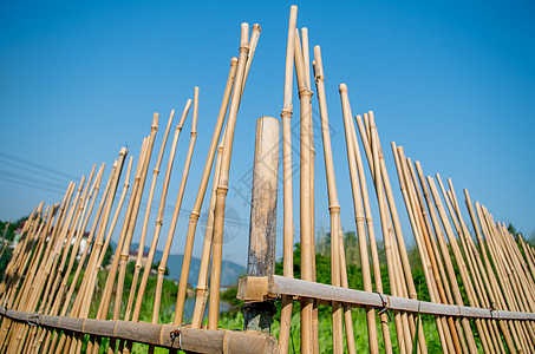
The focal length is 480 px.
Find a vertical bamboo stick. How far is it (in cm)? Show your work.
Pixel: (224, 178)
Endpoints: (208, 327), (243, 23)
Apparent span = sqrt((243 - 208)^2 + (327 - 23)^2) = 306 px
Physical span: about 85.0 cm
Distance = focal length * physical span / apparent span = 480 * 85.0 / 306 = 133.3 cm
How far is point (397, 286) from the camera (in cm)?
155.6
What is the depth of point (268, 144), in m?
1.349
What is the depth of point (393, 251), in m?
1.605
